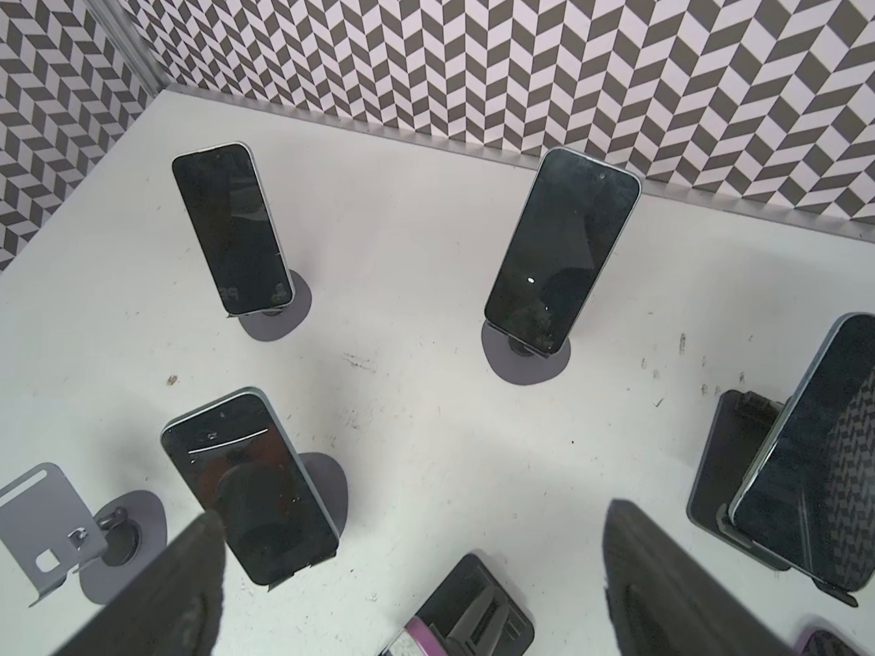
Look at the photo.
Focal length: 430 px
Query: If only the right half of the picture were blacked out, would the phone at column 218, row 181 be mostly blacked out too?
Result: no
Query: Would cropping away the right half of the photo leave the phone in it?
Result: yes
